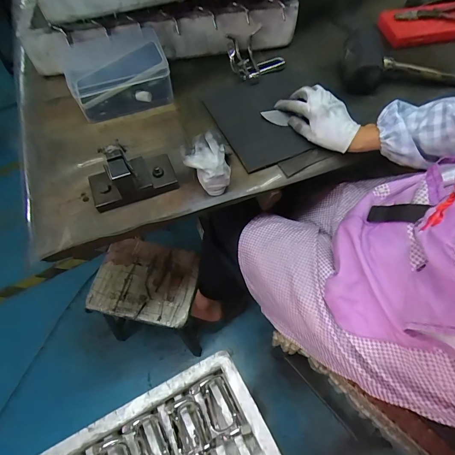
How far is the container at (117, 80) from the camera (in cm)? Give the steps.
Endpoints: (67, 86), (167, 61)
Actual size: about 19.4 cm
Size in the image = sqrt((167 - 67)^2 + (86 - 61)^2) = 103 px
Focal length: about 310 px
Distance from the camera = focal length * actual size / size in the image = 310 * 19.4 / 103 = 58.4 cm
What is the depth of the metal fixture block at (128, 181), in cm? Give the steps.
Endpoints: (90, 187), (171, 163)
Actual size: about 12.9 cm
Size in the image = sqrt((171 - 90)^2 + (187 - 163)^2) = 84 px
Distance from the camera = focal length * actual size / size in the image = 310 * 12.9 / 84 = 47.6 cm
